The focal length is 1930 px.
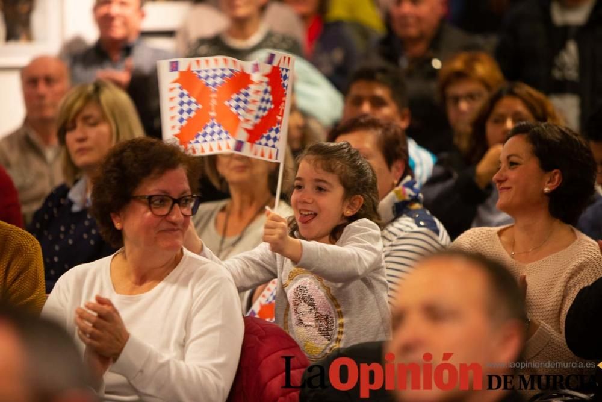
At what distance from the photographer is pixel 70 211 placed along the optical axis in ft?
27.5

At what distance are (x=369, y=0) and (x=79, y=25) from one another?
1987 mm

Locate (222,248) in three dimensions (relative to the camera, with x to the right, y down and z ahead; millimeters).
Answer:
(-315, 191, 7719)

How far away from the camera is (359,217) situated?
5984 mm

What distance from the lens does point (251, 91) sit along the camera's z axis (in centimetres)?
633

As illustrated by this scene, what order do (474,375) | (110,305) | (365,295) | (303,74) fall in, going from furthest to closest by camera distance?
(303,74), (365,295), (110,305), (474,375)

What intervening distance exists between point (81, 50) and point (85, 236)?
3777 millimetres

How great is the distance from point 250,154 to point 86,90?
2.67 metres

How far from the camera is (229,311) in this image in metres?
5.20

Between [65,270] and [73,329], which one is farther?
[65,270]

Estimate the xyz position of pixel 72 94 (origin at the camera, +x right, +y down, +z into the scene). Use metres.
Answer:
(-1.04, -0.49, 8.78)

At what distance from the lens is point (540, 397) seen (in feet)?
18.1

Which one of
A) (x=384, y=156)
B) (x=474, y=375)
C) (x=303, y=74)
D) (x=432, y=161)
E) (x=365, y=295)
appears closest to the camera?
(x=474, y=375)

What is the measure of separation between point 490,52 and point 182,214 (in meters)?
6.07

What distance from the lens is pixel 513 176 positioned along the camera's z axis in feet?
20.9

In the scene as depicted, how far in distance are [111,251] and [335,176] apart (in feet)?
6.89

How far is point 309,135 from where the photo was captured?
378 inches

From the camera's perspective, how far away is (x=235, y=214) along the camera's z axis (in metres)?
8.00

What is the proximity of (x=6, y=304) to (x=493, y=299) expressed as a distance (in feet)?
3.09

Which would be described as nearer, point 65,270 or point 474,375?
point 474,375

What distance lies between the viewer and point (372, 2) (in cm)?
1332

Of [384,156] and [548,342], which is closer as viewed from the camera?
[548,342]

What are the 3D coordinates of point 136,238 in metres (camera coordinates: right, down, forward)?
(-0.47, 0.11, 5.48)
